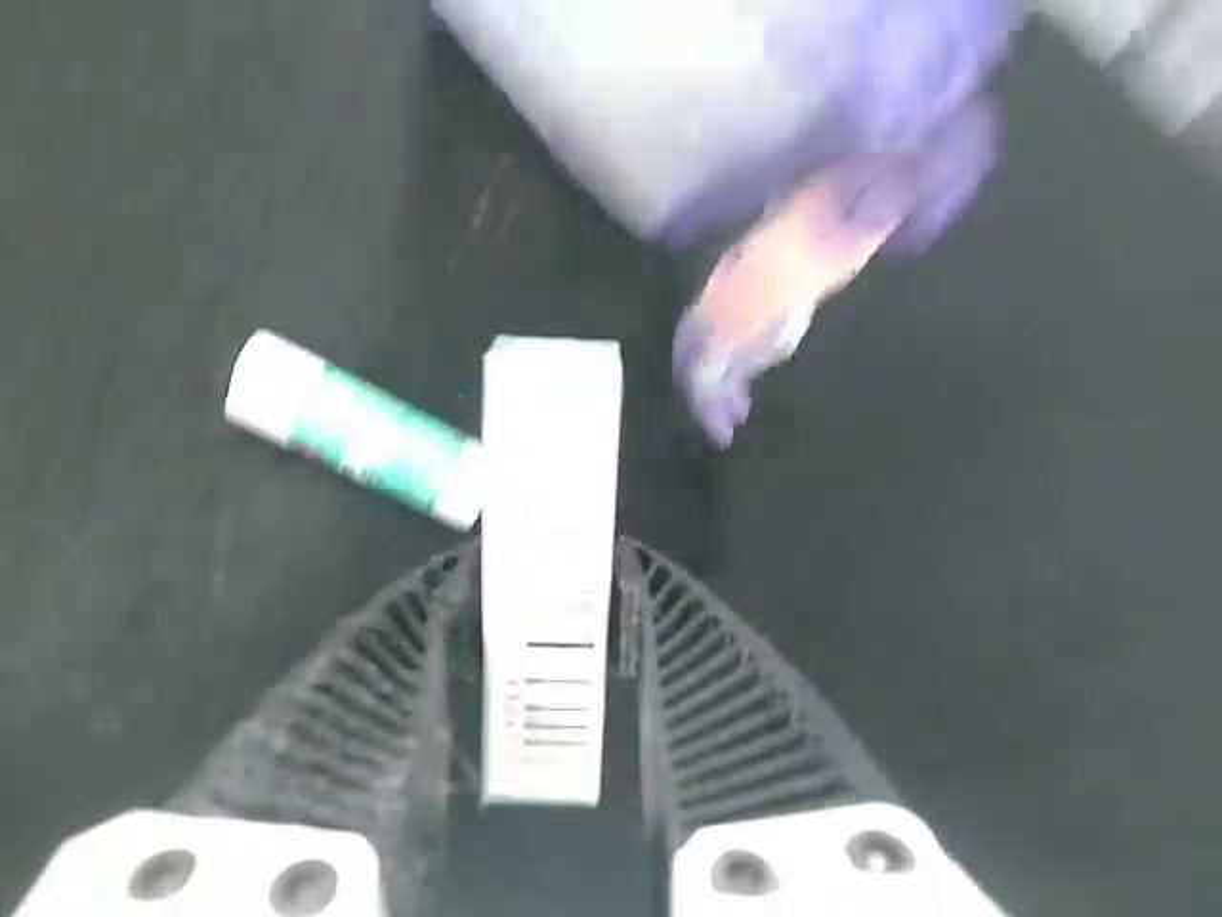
- the small white rectangular block at pixel (554,390) measured width: 17 mm
- the small white rectangular block at pixel (554,390) camera range: 110 mm
- distance between the small white rectangular block at pixel (554,390) and the green-and-white glue stick at pixel (298,402): 174 mm
